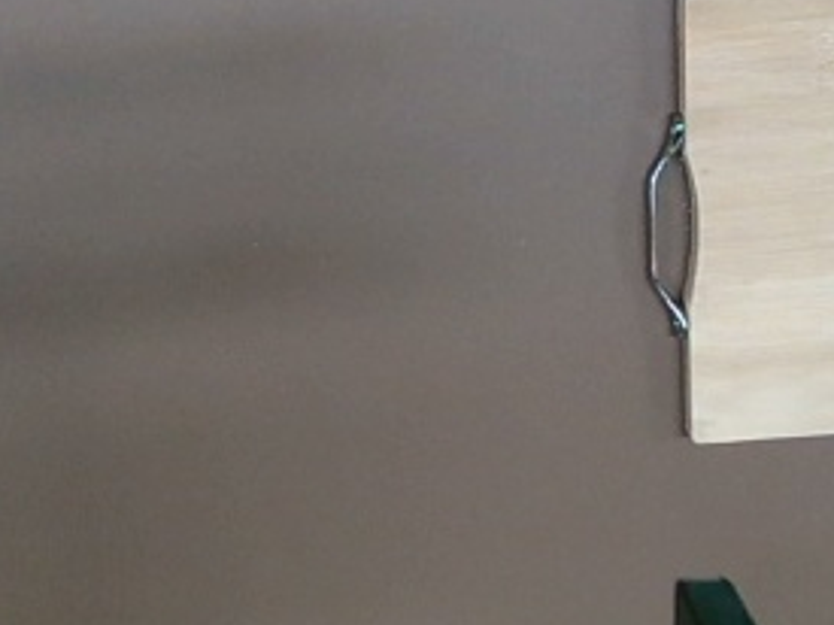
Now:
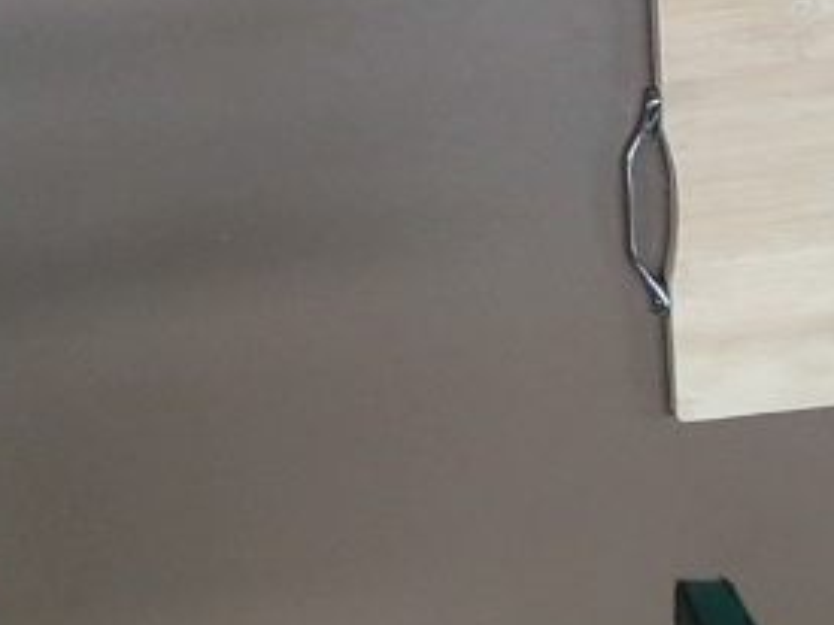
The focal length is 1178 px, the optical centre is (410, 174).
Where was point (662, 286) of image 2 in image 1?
[681, 309]
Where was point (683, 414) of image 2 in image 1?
[698, 436]
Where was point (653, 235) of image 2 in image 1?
[673, 258]
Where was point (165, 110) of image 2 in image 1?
[203, 119]
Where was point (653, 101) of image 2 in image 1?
[677, 127]
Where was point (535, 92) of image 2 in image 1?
[562, 114]
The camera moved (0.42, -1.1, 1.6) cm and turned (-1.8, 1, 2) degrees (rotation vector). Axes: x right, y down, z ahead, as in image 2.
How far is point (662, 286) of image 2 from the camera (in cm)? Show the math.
In image 1: (681, 309)
Lens distortion: small
Without the rotation = (681, 309) rotated by (1.8, -1, -2) degrees = (663, 262)
Shift in y = 262 - 286 = -24 px
Pixels from centre = 262 - 174 = 88 px
Depth = (focal length × move down - pixels from centre × move ahead) / shift = (1178 × (-1.1) - 88 × 1.6) / (-24) = (-1295.8 - 140.8) / (-24) = -1436.6 / (-24) = 59.9 cm
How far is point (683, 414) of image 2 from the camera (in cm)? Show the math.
In image 1: (698, 436)
Lens distortion: small
Without the rotation = (698, 436) rotated by (1.8, -1, -2) degrees = (683, 387)
Shift in y = 387 - 414 = -27 px
Pixels from centre = 387 - 174 = 213 px
Depth = (focal length × move down - pixels from centre × move ahead) / shift = (1178 × (-1.1) - 213 × 1.6) / (-27) = (-1295.8 - 340.8) / (-27) = -1636.6 / (-27) = 60.6 cm
